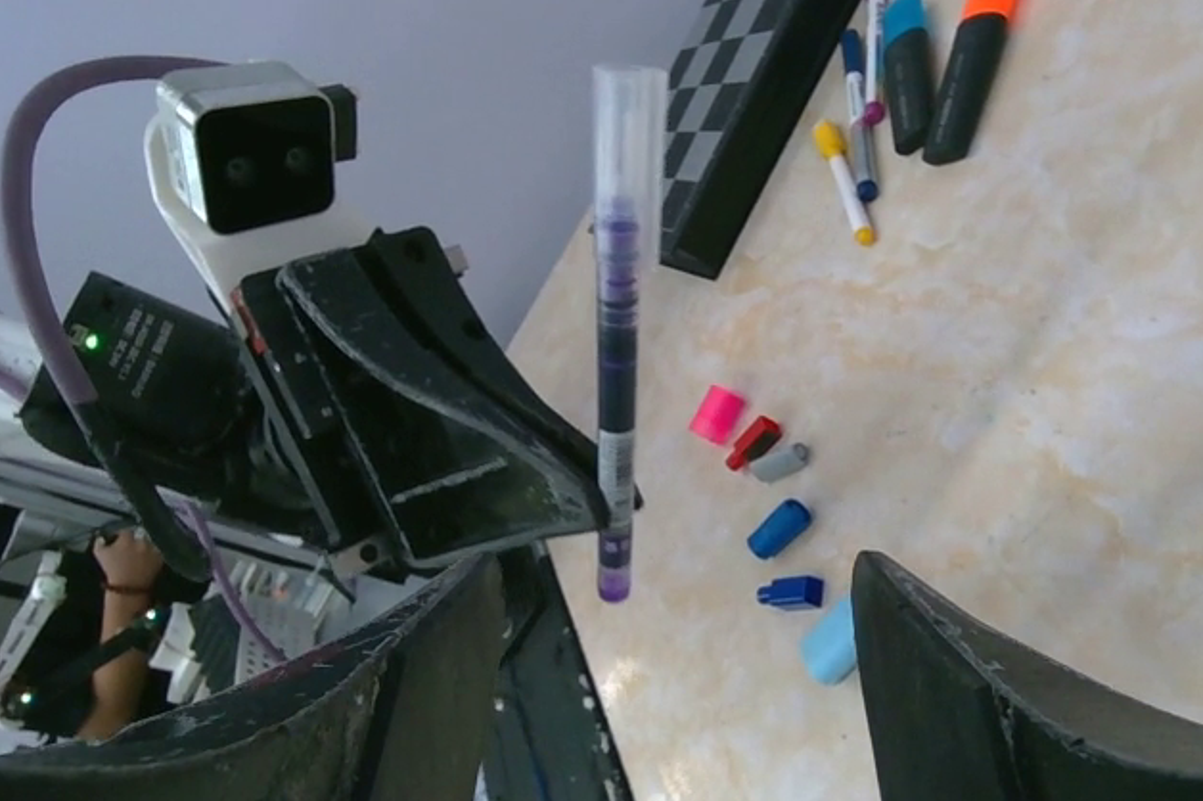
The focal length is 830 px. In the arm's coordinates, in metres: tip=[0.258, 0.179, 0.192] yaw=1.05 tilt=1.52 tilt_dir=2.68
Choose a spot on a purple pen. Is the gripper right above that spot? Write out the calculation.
Purple pen: pixel (631, 89)
Going straight down, the gripper lands at: (1140, 757)
Offset right in the picture ≈ 0.026 m (measured in the arm's xy plane; from this camera angle, the point appears left of the landing spot)
Offset up in the picture ≈ 0.082 m
Picture right, in the arm's axes = (cos(yaw), sin(yaw)) = (cos(1.05), sin(1.05)) = (0.498, 0.867)
Picture up, in the arm's axes = (-sin(yaw), cos(yaw)) = (-0.867, 0.498)
Move = offset right · picture right + offset up · picture up = 0.026 · (0.498, 0.867) + 0.082 · (-0.867, 0.498) = (-0.058, 0.063) m
Goal = tip + move = (0.258, 0.179) + (-0.058, 0.063) = (0.200, 0.242) m
Length of the move = √((-0.058)² + 0.063²) = 0.086 m
Lined up (within 0.02 m)? 0.086 ≥ 0.02, so no
